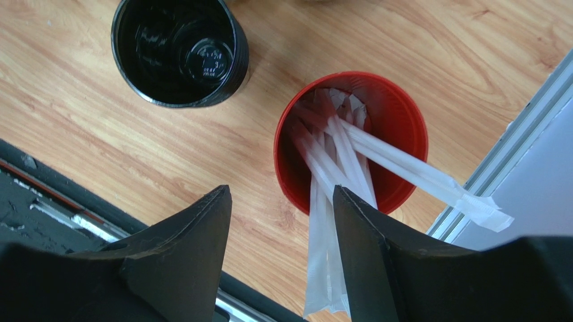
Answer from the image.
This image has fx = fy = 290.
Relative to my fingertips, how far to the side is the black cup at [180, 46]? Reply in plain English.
With respect to the gripper tips, the lateral displacement of the black cup at [180, 46] is 3.8 in to the left.
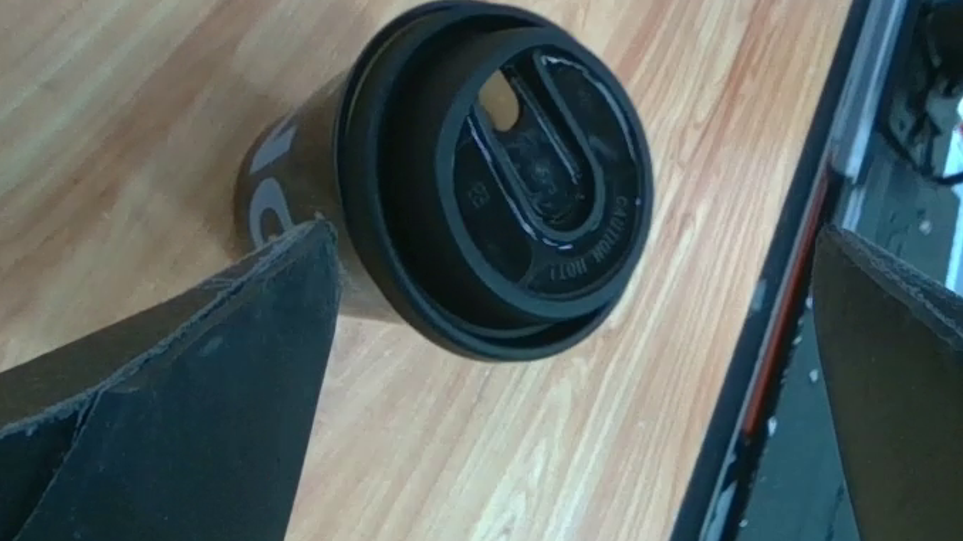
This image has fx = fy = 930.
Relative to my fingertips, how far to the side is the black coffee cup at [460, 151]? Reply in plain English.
With respect to the gripper tips, the lateral displacement of the black coffee cup at [460, 151] is 1.0 in to the left.
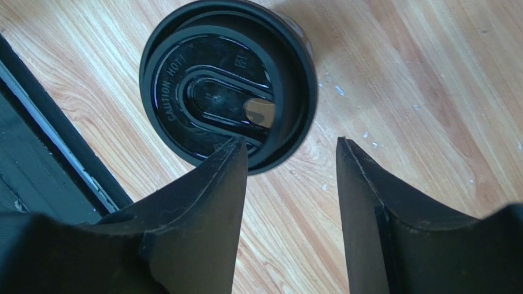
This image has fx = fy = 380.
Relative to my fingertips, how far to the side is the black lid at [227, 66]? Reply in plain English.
With respect to the gripper tips, the lateral displacement of the black lid at [227, 66] is 1.1 in to the left.
